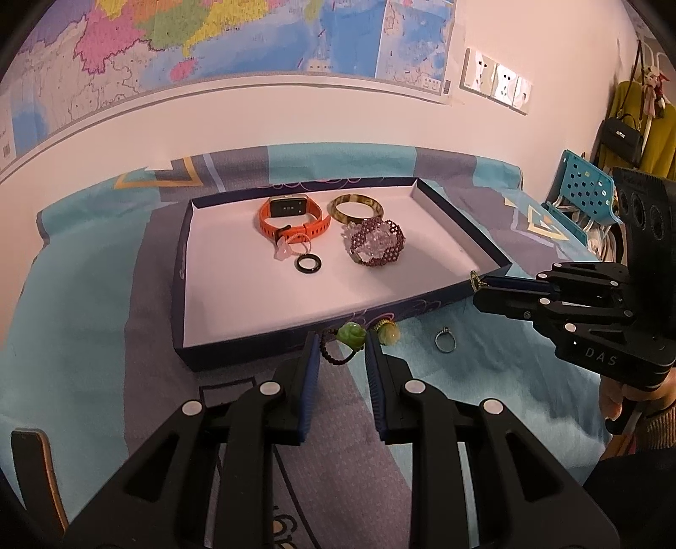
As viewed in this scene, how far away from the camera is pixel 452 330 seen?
0.198m

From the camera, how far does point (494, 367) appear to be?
17.5 cm

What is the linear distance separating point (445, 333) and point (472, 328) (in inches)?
1.18

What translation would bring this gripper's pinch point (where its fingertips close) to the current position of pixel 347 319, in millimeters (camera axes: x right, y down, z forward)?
(5, -4, 34)

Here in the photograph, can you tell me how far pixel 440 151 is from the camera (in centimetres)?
43.3

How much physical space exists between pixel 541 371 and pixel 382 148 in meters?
0.385

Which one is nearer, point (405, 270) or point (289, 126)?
point (405, 270)

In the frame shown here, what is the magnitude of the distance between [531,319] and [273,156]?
35.3 cm

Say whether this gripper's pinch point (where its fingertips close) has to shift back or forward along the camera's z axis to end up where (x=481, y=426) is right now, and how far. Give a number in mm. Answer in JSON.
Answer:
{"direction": "back", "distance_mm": 71}

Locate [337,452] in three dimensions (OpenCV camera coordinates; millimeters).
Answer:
(-2, 106, 126)

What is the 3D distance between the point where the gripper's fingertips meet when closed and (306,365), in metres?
0.040

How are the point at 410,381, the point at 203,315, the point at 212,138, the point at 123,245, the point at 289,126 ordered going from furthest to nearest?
the point at 289,126
the point at 212,138
the point at 123,245
the point at 203,315
the point at 410,381

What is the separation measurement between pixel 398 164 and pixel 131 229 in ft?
1.381

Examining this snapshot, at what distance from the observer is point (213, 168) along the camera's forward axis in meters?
0.310

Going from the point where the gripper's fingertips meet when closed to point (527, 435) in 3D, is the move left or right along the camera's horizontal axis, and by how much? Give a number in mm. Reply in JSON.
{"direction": "right", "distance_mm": 54}

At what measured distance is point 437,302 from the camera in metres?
0.202

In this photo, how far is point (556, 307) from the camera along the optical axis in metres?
0.108

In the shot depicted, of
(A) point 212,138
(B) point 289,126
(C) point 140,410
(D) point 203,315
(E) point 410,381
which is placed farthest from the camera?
(B) point 289,126

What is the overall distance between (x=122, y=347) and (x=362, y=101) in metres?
0.426

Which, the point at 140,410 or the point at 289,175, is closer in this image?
the point at 140,410

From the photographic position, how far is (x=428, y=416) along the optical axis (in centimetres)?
6.4

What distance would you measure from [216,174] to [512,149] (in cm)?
65.5

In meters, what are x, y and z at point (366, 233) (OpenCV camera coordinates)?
(0.025, -0.038, 0.246)

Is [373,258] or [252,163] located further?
[252,163]

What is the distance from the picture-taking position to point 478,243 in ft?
0.858

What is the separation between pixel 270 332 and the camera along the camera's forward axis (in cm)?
14.7

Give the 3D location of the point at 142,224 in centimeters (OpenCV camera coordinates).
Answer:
(-24.5, -5.9, 24.9)
